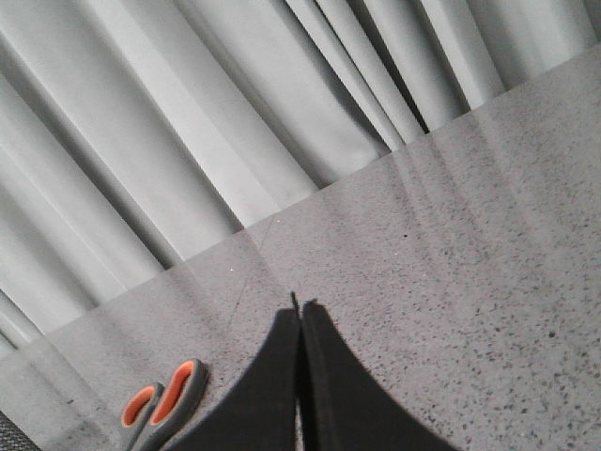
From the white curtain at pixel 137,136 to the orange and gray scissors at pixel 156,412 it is 44 centimeters.
